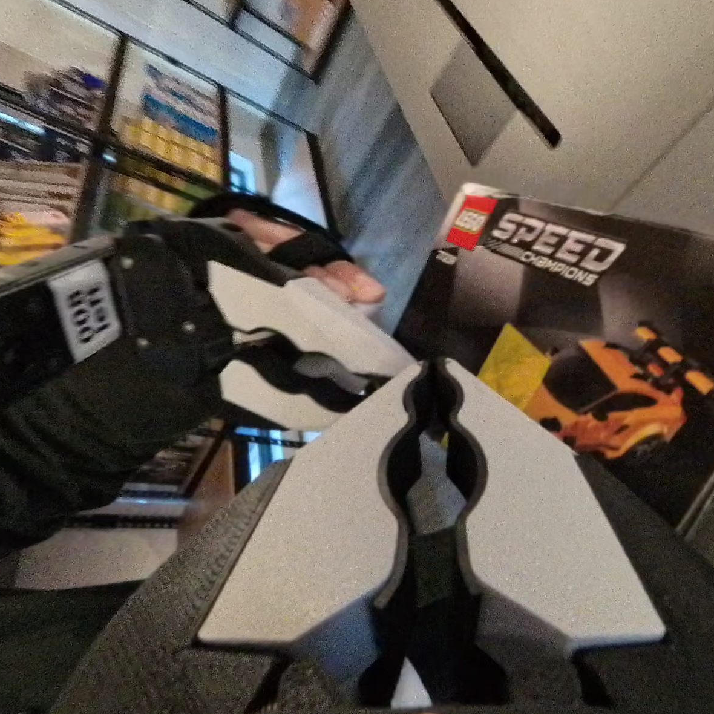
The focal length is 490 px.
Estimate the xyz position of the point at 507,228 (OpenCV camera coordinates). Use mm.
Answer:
(53, -43, 166)

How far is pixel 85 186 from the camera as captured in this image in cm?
213.7

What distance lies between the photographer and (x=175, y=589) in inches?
2.88

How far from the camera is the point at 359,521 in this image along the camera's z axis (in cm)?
8.0

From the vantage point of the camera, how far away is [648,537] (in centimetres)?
6.9

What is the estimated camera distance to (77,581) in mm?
1709

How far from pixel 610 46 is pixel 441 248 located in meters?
0.52

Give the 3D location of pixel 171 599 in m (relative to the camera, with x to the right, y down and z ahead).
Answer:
(-0.025, 0.035, 0.071)

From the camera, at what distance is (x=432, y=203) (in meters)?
2.15

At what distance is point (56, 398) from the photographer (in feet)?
1.20

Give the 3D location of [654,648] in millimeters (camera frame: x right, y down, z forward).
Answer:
(39, 38, 54)

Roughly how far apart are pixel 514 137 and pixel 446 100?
0.23 meters

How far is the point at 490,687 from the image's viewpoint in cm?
36.4

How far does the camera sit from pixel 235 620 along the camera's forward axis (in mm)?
67
